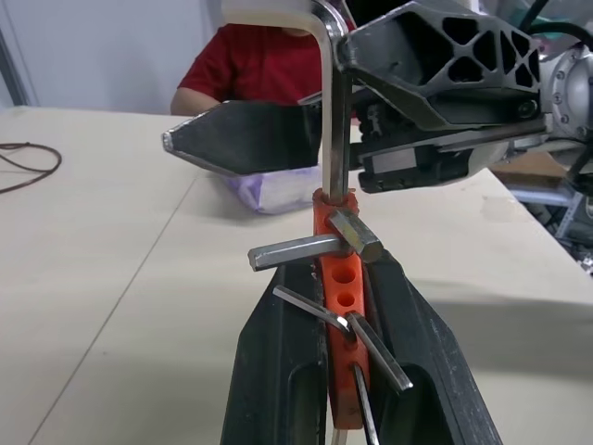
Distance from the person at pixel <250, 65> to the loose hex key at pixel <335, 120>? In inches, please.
36.3 inches
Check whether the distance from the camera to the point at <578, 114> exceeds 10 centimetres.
yes
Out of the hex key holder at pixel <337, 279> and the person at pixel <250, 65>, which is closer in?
the hex key holder
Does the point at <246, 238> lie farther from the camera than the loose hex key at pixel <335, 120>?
yes
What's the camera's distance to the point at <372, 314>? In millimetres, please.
69 millimetres
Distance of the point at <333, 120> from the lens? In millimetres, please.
75 millimetres
